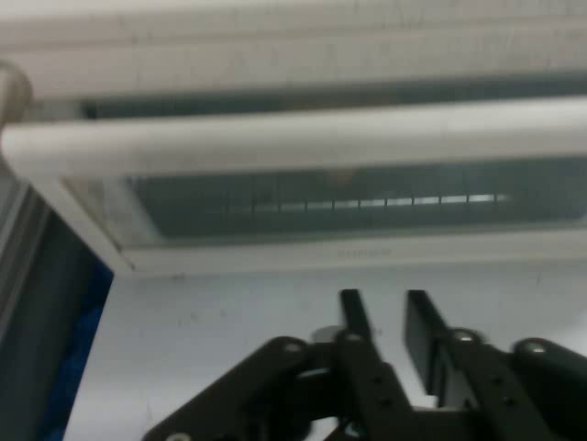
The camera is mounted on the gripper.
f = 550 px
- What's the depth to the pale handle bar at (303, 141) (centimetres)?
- 23.5 cm
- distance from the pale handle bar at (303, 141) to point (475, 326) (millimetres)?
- 320 mm
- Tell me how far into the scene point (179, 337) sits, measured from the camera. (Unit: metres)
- 0.494 m
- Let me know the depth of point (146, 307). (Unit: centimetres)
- 50.8 cm
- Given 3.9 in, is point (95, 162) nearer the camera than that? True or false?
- false
